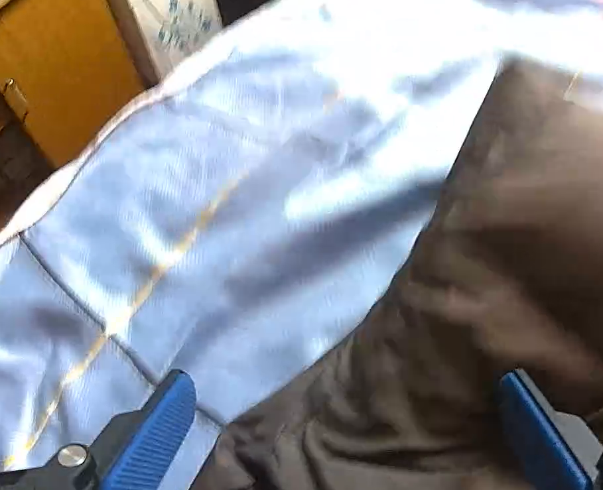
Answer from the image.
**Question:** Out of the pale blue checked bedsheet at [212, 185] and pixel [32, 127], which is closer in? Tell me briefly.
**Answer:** Should be the pale blue checked bedsheet at [212, 185].

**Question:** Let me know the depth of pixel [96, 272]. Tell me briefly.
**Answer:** Depth: 24.0 centimetres.

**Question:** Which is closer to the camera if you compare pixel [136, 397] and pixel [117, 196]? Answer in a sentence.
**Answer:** Pixel [136, 397] is closer.

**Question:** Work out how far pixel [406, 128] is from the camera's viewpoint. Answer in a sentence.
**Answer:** That's 25.2 centimetres.

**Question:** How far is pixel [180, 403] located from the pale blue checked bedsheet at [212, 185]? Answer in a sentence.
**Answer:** It comes to 17.6 centimetres.

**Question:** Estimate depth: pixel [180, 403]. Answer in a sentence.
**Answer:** The camera is 10.5 centimetres from pixel [180, 403].

